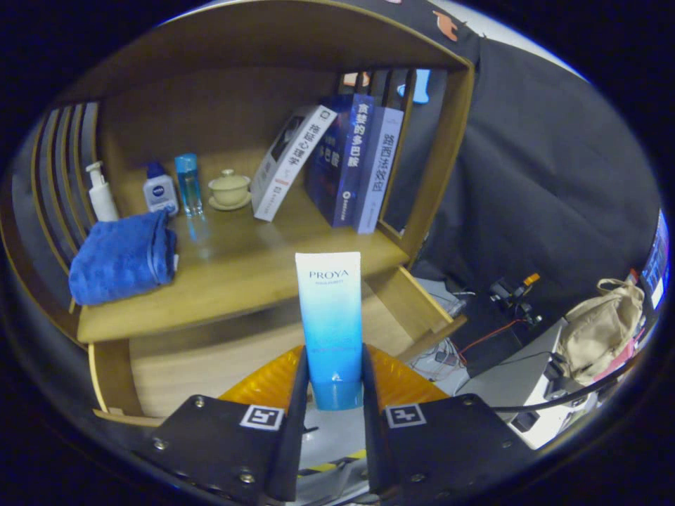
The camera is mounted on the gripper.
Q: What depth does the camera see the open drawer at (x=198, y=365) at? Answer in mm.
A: About 262 mm.
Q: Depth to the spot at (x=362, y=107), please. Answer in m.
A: About 0.273 m from the camera.
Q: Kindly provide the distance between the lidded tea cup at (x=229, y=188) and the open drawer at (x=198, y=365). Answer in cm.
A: 35.0 cm
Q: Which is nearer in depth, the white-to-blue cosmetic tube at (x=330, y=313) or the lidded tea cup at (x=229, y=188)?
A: The white-to-blue cosmetic tube is in front.
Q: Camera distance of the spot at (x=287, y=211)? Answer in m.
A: 0.441 m or so.
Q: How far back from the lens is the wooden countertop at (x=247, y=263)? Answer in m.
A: The depth is 0.308 m.
